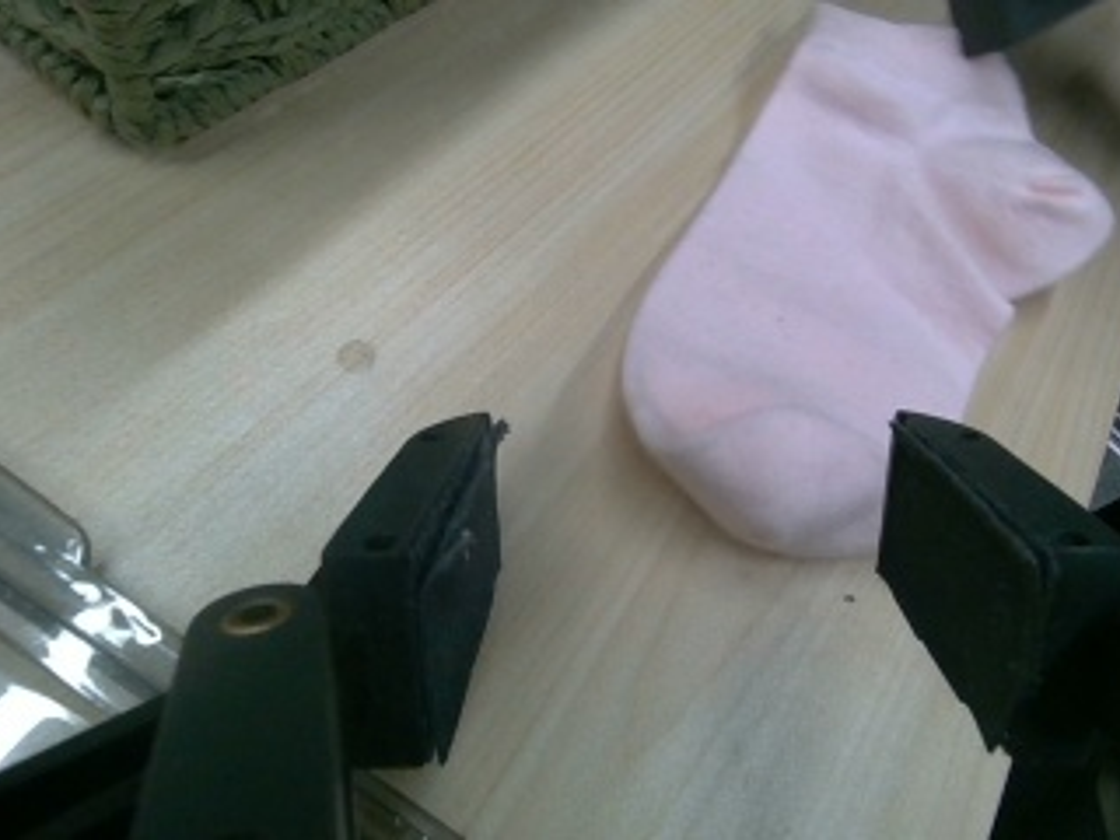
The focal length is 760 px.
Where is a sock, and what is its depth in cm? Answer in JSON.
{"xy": [894, 215], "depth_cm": 19.1}
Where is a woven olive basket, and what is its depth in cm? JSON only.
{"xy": [159, 61], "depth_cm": 11.3}
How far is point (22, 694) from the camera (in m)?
0.097
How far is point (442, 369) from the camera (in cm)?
13.6
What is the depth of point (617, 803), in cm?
12.1
